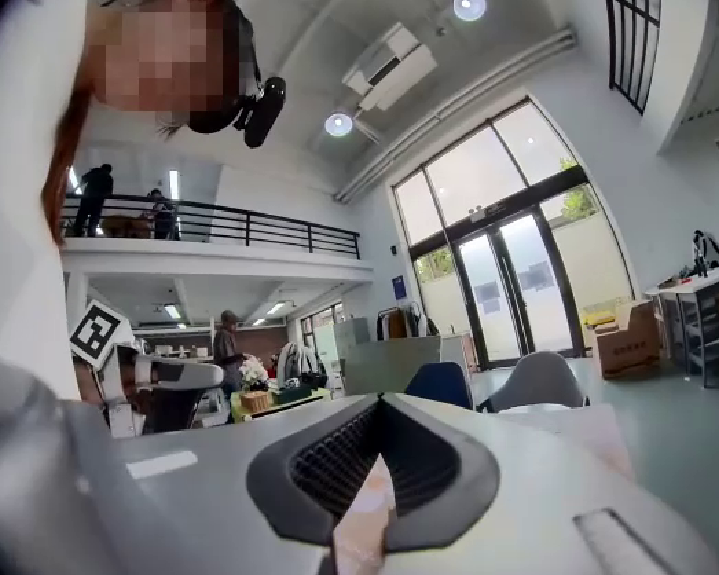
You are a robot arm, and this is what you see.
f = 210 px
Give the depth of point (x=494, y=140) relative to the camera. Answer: ~2.97 m.
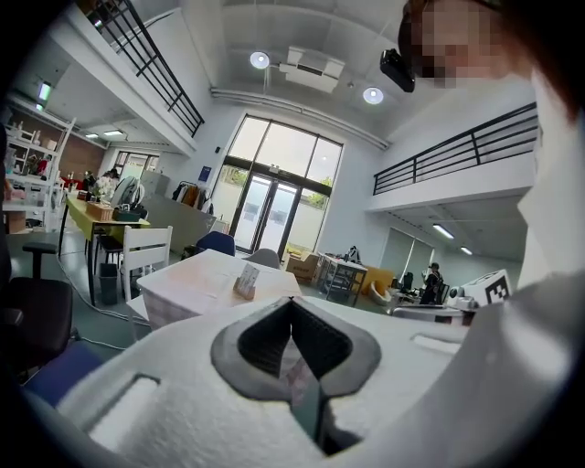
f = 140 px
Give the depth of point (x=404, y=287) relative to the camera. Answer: ~4.43 m.
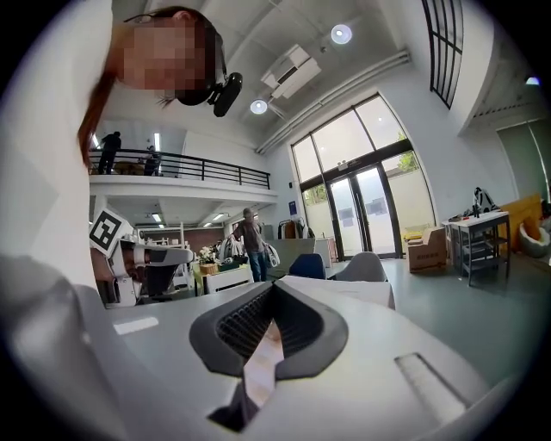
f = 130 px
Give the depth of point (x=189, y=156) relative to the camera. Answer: ~3.34 m.
